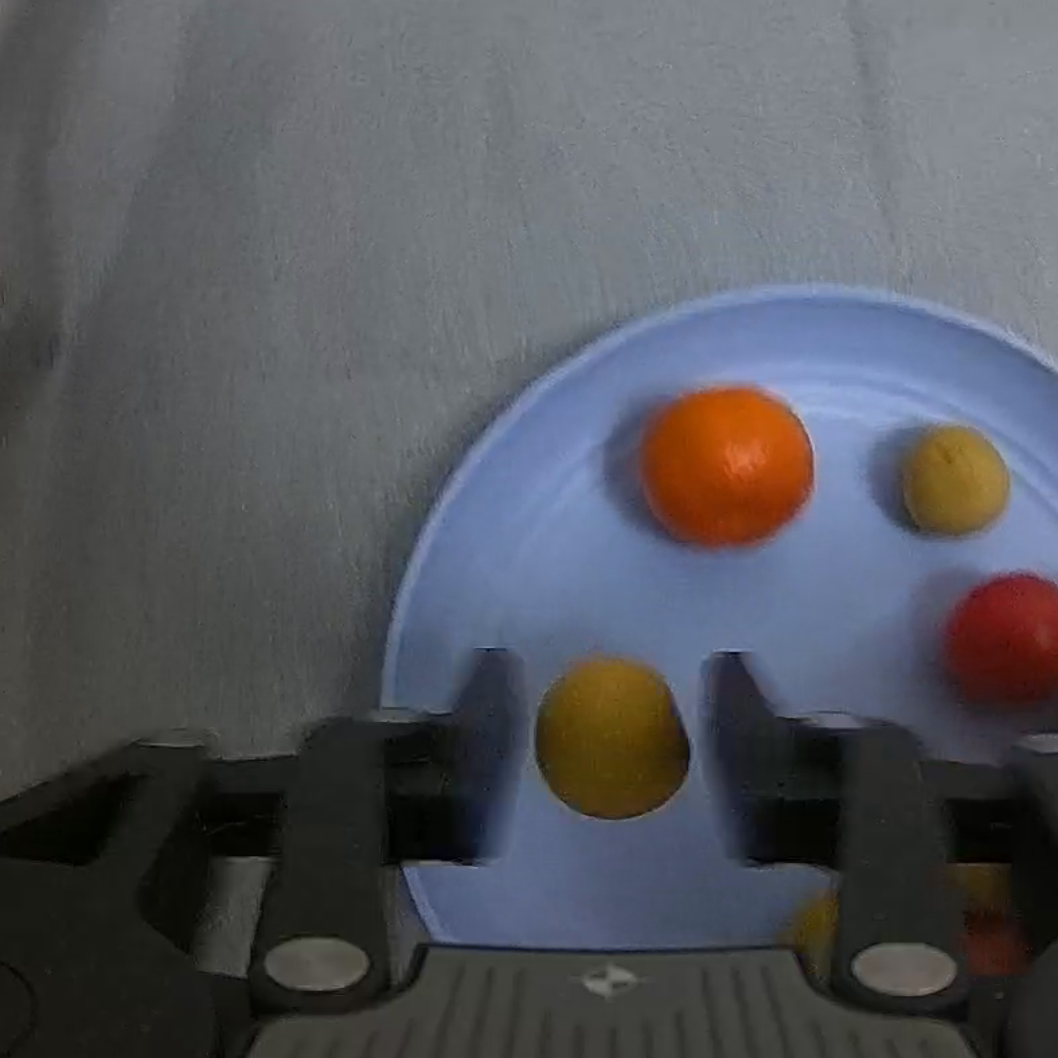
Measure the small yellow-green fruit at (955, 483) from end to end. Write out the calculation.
Physical size ~ 2.6 cm
Opposite edges: (955, 425), (955, 537)
Size in the image = 537 - 425 = 112 px
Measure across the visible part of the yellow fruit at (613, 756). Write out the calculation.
Physical size ~ 2.3 cm
Opposite edges: (582, 662), (634, 817)
Size in the image = sqrt((634 - 582)**2 + (817 - 662)**2) = 163 px
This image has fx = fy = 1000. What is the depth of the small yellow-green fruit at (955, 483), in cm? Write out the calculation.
Distance from the camera = focal length * physical size / size in the image = 1000 * 2.6 / 112 = 23.2 cm
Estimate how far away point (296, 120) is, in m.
0.276
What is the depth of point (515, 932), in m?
0.183
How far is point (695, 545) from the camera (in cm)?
22.1
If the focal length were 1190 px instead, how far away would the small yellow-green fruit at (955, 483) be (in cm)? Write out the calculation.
Distance from the camera = focal length * physical size / size in the image = 1190 * 2.6 / 112 = 27.6 cm
